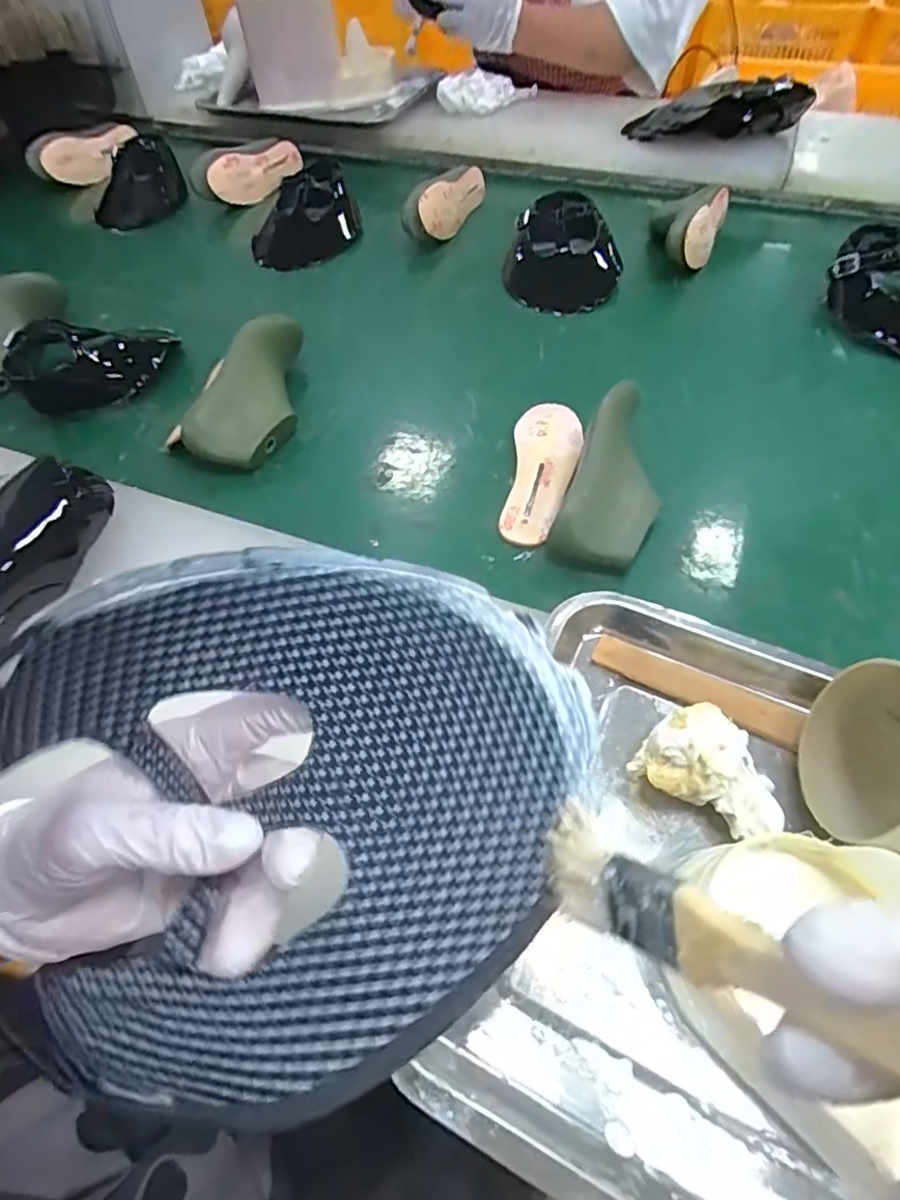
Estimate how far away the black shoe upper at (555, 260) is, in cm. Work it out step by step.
Edge pixels: (562, 190), (562, 314)
Physical span ≈ 15.3 cm
Span in pixels = 314 - 190 = 124 px
Focal length ≈ 600 px
Distance from the camera = focal length · physical span / span in pixels = 600 · 15.3 / 124 = 74.0 cm
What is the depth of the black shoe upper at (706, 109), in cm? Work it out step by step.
Edge pixels: (634, 119), (814, 102)
Physical span ≈ 24.6 cm
Span in pixels = √((814 - 634)² + (119 - 102)²) = 181 px
Distance from the camera = focal length · physical span / span in pixels = 600 · 24.6 / 181 = 81.5 cm
